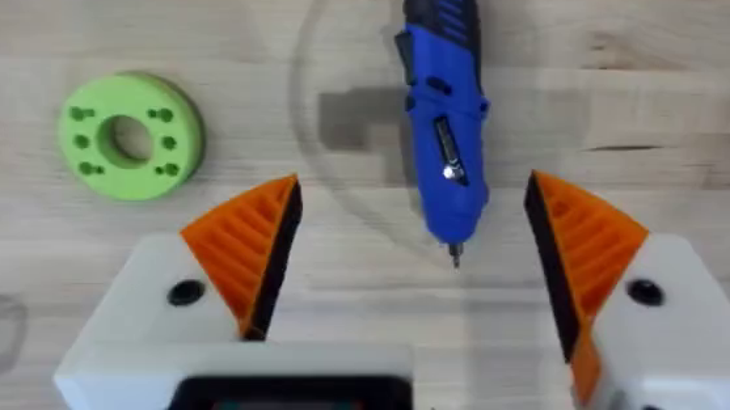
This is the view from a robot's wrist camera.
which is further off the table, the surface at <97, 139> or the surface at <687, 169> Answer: It's the surface at <97, 139>.
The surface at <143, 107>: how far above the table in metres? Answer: Its height is 0.021m.
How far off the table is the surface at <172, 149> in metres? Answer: It's 0.020m up.
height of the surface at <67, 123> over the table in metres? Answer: It's 0.020m up.
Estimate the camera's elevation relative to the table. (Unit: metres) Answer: It's 0.344m up.
